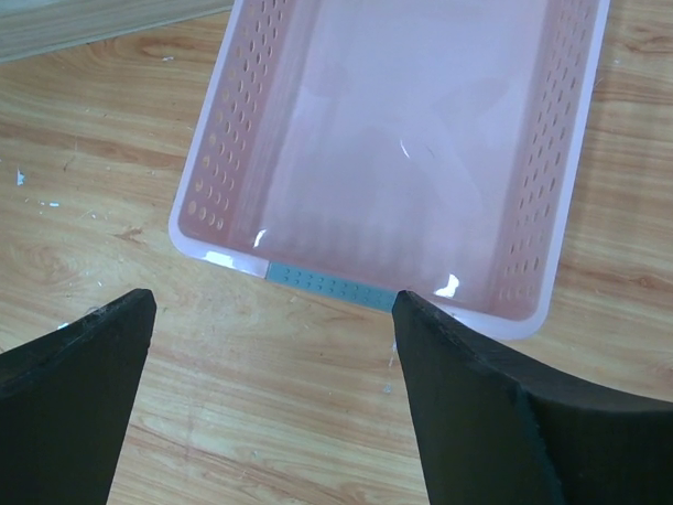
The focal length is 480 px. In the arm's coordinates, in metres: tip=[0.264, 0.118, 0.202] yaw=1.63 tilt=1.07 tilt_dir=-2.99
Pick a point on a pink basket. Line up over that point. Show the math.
Pink basket: pixel (379, 175)
Going straight down, the gripper lands at: (329, 320)
Error right in the image ~ 0.038 m
Error up in the image ~ 0.103 m
Image right, in the arm's axes = (cos(yaw), sin(yaw)) = (cos(1.63), sin(1.63)) = (-0.059, 0.998)
Image up, in the arm's axes = (-sin(yaw), cos(yaw)) = (-0.998, -0.059)
Move = error right * image right + error up * image up = 0.038 * (-0.059, 0.998) + 0.103 * (-0.998, -0.059) = (-0.105, 0.032) m
Target = tip + move = (0.264, 0.118) + (-0.105, 0.032) = (0.159, 0.150) m
Distance to move = sqrt((-0.105)**2 + 0.032**2) = 0.110 m
Lined up to begin with (within 0.02 m)? 0.110 >= 0.02, so no
